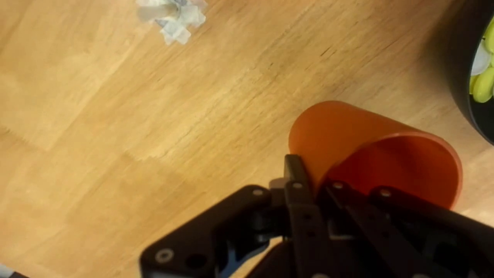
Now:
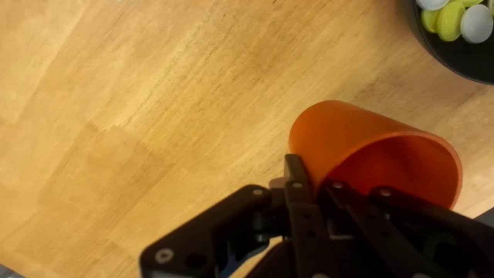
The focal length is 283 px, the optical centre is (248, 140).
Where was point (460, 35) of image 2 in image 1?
[491, 97]
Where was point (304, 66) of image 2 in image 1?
hidden
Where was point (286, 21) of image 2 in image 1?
[331, 72]
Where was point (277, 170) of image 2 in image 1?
hidden
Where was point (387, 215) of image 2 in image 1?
on the gripper
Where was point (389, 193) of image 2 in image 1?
on the gripper
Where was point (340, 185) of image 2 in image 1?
on the gripper
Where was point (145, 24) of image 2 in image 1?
[192, 67]
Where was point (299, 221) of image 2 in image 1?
on the gripper
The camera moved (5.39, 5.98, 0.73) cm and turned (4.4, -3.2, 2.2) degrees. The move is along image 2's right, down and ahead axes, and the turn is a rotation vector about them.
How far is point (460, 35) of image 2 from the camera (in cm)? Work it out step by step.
In image 1: (491, 97)
Lens distortion: small
With the camera's turn undone = (491, 97) rotated by (-4.4, 3.2, -2.2) degrees = (516, 107)
Parallax in y = 107 - 35 = 72 px
Pixels from centre = 107 - 140 = -33 px
Depth = (focal length * move down - pixels from centre * move ahead) / parallax = (283 * 5.98 - (-33) * 0.73) / 72 = (1692.34 - (-24.09)) / 72 = 1716.43 / 72 = 23.8 cm
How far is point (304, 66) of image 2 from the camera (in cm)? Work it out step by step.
In image 1: hidden, so can't triangulate
Estimated depth ≈ 26.5 cm
